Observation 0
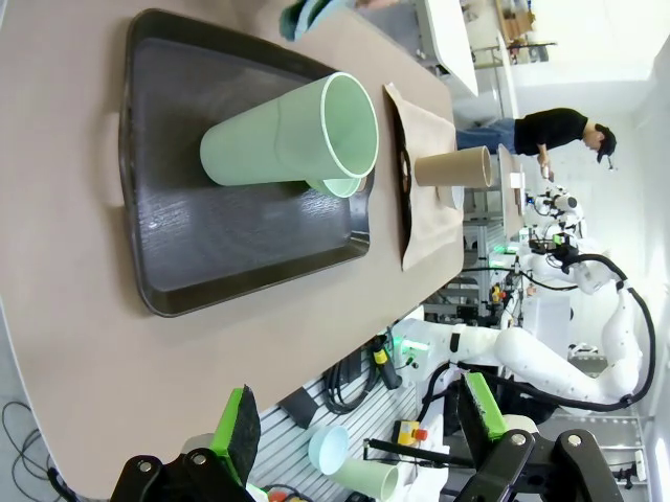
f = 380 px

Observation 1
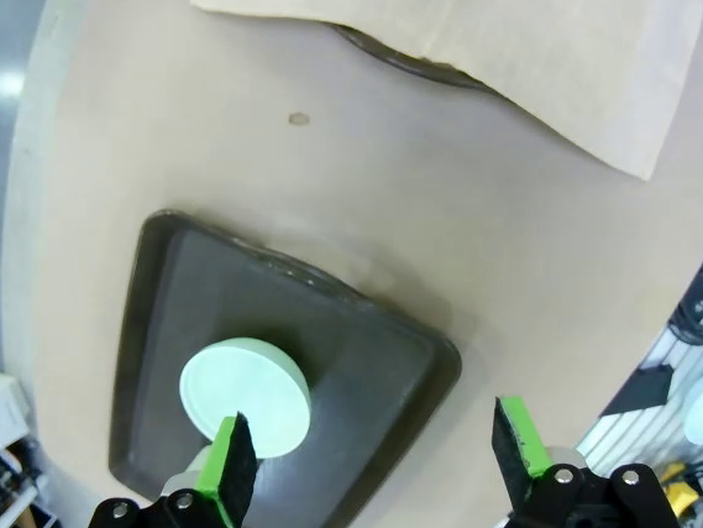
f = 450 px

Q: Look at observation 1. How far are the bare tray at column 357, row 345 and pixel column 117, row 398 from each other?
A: 26.7 cm.
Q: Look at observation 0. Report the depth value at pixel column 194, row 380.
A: 35.5 cm.
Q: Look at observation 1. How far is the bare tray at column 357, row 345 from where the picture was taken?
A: 37.4 cm.
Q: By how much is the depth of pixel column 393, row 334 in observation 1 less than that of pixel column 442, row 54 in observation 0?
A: 81.6 cm.
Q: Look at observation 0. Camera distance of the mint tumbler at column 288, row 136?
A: 27.6 cm.
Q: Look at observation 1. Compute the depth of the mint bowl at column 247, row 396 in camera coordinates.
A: 35.1 cm.
